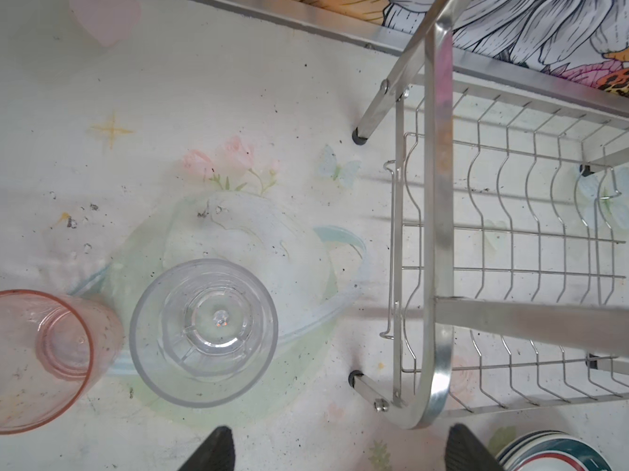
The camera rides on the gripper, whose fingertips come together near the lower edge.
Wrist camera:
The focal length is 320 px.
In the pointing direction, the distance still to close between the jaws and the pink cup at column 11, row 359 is 12.2 centimetres.
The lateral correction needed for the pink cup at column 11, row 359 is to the left.
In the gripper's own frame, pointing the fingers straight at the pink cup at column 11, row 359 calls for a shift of 24.3 centimetres to the left and 7.7 centimetres down.
